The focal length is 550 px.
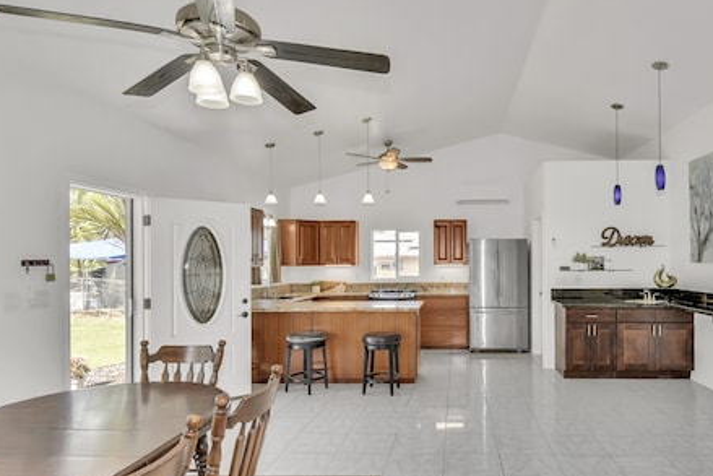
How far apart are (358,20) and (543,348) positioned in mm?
4929

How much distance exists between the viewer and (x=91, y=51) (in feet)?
12.0

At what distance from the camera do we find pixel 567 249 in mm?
6656

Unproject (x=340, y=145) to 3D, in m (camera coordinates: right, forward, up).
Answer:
(-0.20, 7.38, 1.25)

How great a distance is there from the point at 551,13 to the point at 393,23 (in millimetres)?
1399

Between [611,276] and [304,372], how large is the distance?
12.8 feet

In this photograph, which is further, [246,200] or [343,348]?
[246,200]

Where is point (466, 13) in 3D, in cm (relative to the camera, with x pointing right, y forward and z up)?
(82, 394, 166)

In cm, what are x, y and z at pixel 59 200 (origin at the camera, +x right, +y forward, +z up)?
(-206, 411, 27)

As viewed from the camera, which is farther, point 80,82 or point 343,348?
point 343,348

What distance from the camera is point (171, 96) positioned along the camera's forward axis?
462 centimetres

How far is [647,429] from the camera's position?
13.8 ft

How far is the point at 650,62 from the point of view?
4673mm

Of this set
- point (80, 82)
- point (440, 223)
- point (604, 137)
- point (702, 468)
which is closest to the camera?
point (702, 468)

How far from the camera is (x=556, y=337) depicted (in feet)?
21.8

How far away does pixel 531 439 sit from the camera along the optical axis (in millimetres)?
4119

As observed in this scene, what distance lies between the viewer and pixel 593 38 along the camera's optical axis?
4464 millimetres

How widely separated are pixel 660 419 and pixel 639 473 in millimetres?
1317

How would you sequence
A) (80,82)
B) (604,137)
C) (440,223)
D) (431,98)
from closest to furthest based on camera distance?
(80,82) < (431,98) < (604,137) < (440,223)

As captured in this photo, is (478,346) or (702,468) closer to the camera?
(702,468)

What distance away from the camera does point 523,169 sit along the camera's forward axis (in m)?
8.72

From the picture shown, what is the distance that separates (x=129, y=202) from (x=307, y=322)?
2.25m

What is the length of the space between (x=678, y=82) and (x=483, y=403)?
3.65 metres
